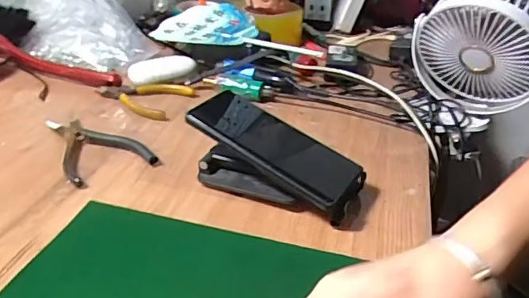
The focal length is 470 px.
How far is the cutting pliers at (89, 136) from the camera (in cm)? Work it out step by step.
Edges: (46, 121), (158, 162)
Actual span parallel to the image plane: about 13.0 cm
Apparent span = sqrt((158 - 46)^2 + (162 - 121)^2) = 119 px
Distance from the camera = focal length * actual span / apparent span = 470 * 13.0 / 119 = 51.3 cm
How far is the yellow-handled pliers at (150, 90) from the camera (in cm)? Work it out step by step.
Edges: (100, 94), (196, 94)
Actual span parallel to the image plane: about 12.3 cm
Apparent span = 196 - 100 = 96 px
Distance from the camera = focal length * actual span / apparent span = 470 * 12.3 / 96 = 60.2 cm
